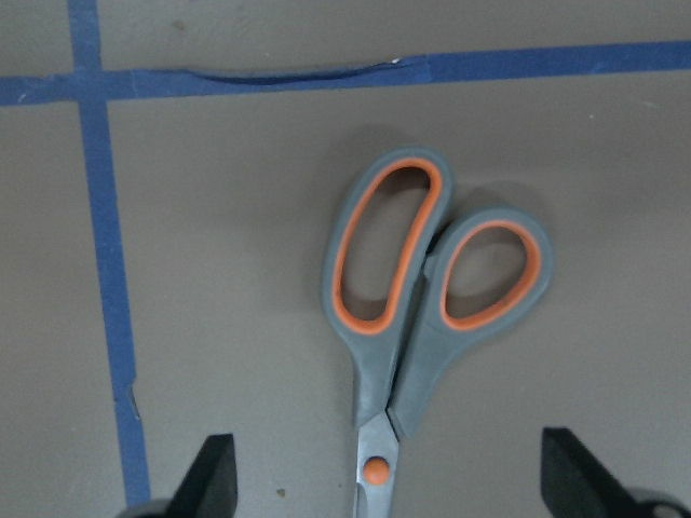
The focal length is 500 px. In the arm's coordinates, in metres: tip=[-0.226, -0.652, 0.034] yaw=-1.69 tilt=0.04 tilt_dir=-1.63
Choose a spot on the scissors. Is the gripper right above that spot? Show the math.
Scissors: pixel (387, 407)
Where the gripper would land: (377, 409)
Gap right in the picture ≈ 0.004 m
Gap up in the picture ≈ -0.001 m
Picture right, in the arm's axes = (cos(yaw), sin(yaw)) = (cos(-1.69), sin(-1.69)) = (-0.119, -0.993)
Picture up, in the arm's axes = (-sin(yaw), cos(yaw)) = (0.993, -0.119)
Move = gap right × picture right + gap up × picture up = 0.004 × (-0.119, -0.993) + (-0.001) × (0.993, -0.119) = (-0.001, -0.004) m
New position = tip + move = (-0.226, -0.652) + (-0.001, -0.004) = (-0.227, -0.656) m
Distance to move = √((-0.001)² + (-0.004)²) = 0.004 m
Lined up (within 0.02 m)? 0.004 < 0.02, so yes
